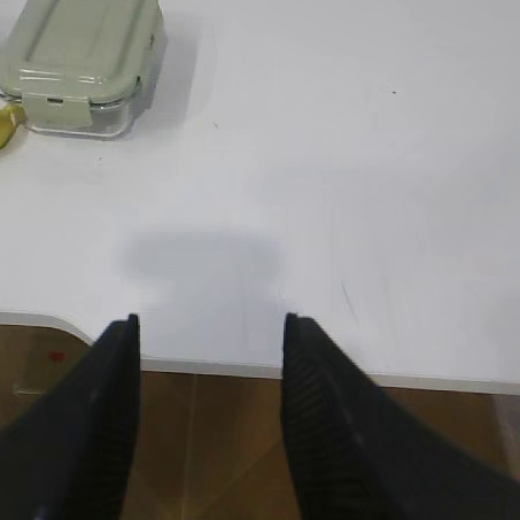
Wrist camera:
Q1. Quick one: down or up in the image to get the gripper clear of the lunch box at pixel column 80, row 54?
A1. Down

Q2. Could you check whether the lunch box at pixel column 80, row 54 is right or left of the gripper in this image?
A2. Left

